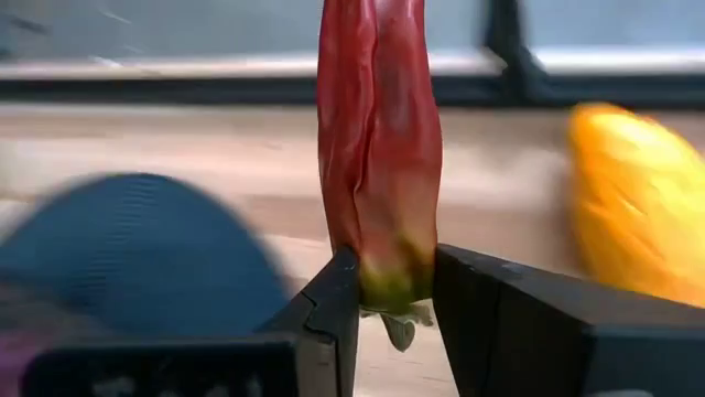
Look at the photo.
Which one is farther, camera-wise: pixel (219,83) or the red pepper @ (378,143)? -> pixel (219,83)
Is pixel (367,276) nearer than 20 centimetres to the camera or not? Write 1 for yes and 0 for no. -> 1
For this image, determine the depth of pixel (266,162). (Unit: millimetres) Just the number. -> 271
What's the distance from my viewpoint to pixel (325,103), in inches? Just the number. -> 4.1
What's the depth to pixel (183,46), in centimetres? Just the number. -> 32.3
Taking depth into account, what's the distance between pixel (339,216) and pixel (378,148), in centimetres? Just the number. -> 2.2
